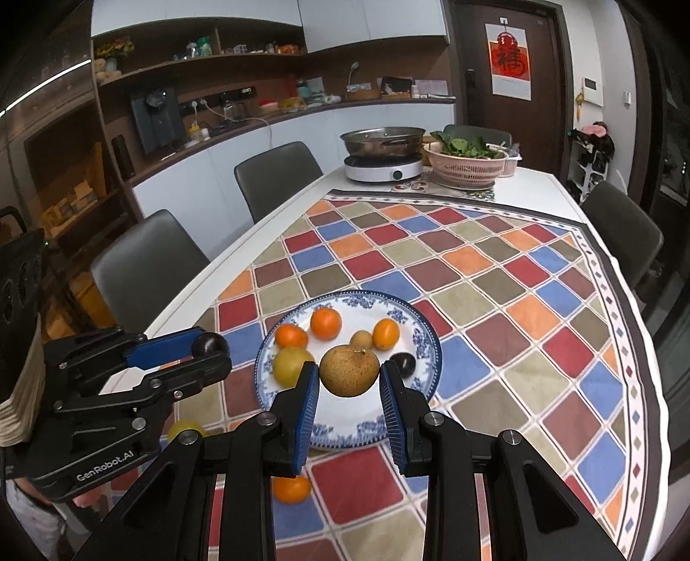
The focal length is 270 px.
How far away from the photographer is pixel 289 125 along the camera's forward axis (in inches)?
51.05

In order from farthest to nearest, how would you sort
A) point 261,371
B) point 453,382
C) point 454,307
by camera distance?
point 454,307 → point 261,371 → point 453,382

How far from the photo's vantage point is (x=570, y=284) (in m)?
0.336

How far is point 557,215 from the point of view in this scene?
51.1 centimetres

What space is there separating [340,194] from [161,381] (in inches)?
27.40

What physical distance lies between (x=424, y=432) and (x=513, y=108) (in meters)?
2.423

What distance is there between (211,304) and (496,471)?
468 millimetres

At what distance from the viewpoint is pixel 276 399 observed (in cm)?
9.2

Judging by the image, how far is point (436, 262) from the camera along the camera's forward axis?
1.392 ft

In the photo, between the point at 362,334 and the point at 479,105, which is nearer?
the point at 362,334

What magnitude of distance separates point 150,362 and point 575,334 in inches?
18.30

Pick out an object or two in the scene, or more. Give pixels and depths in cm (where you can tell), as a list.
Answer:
- brown pear [349,370]: 11.4 cm
- yellow-green fruit [176,429]
- yellow pear [293,366]: 26.1 cm
- plate [424,334]: 30.4 cm

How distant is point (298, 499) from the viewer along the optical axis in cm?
18.1

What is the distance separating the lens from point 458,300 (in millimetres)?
354

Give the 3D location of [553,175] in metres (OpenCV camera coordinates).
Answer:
(0.823, -0.490, 0.752)

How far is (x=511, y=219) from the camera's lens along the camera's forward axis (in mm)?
508

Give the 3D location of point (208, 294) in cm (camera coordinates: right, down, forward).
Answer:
(-26.4, -0.5, 45.2)
